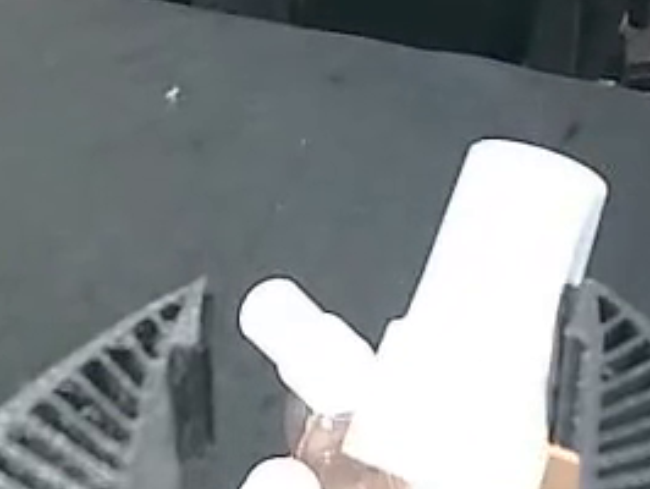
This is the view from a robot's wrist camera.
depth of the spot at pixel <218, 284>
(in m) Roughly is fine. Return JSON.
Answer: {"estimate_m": 0.45}
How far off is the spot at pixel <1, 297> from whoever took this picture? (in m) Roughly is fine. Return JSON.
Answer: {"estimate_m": 0.46}
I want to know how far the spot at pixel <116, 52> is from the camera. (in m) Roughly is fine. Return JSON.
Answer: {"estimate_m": 0.53}
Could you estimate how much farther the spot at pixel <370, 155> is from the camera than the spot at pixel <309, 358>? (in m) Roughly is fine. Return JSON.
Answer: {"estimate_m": 0.18}
